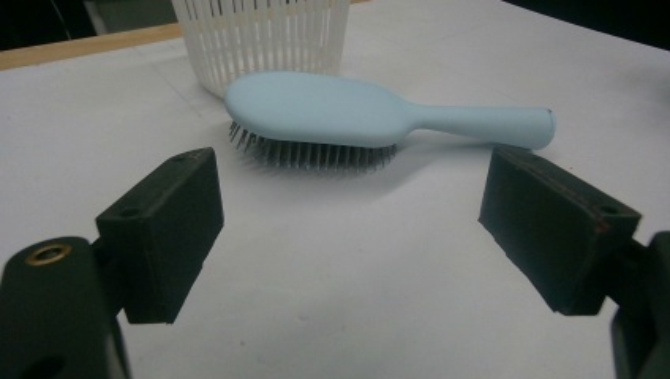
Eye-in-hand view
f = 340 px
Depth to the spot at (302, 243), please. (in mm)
180
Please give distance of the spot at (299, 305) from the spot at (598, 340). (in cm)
13.7
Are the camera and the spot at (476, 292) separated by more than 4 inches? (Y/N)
Y.
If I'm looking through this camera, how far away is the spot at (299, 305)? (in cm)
15.5
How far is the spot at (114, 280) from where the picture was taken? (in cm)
6.6
